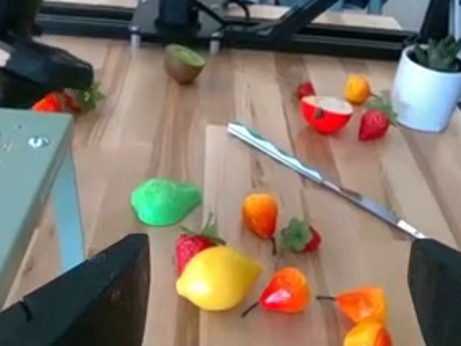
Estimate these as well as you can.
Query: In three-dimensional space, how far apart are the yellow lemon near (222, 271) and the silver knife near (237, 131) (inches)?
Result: 8.8 in
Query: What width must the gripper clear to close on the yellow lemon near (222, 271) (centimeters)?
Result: 4.5 cm
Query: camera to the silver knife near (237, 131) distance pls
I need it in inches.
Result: 21.8 in
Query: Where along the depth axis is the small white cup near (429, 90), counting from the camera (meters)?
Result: 0.575 m
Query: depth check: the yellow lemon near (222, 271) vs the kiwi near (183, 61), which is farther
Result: the kiwi
